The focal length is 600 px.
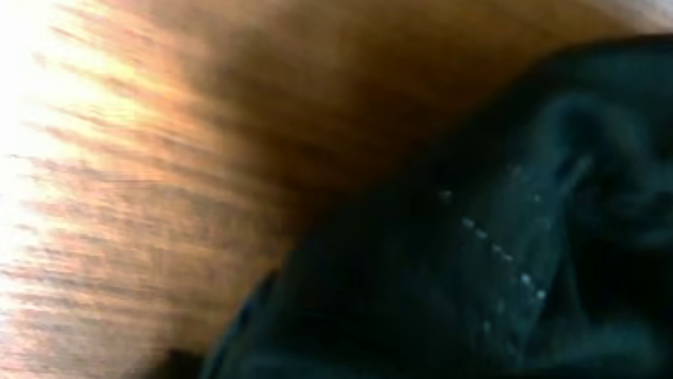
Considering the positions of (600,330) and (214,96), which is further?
(600,330)

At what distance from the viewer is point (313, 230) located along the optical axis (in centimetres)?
9.3

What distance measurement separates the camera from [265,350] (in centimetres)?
8.6

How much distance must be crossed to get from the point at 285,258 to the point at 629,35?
6.5 cm

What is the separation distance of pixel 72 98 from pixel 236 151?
22mm

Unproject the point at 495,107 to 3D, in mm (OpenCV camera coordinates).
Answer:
(24, -12, 90)

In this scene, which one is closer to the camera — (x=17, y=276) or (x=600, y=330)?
(x=17, y=276)

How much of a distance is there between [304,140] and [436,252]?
2.5 centimetres

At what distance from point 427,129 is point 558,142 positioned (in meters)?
0.020

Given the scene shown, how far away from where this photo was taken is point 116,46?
73 millimetres

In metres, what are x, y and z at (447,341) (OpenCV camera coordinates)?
(0.017, 0.022, 0.089)

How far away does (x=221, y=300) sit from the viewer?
0.095 m

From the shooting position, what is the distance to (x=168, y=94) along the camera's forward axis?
7.8 cm

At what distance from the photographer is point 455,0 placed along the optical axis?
0.083 meters

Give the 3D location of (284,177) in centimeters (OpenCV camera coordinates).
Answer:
(-0.8, -0.2, 8.8)

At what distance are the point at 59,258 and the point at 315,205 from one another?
3.7 centimetres

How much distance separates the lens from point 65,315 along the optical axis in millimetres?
89

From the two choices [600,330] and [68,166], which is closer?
[68,166]

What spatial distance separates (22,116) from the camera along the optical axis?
7.4cm

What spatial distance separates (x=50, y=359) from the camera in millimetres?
92

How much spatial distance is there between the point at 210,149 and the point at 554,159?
51 millimetres
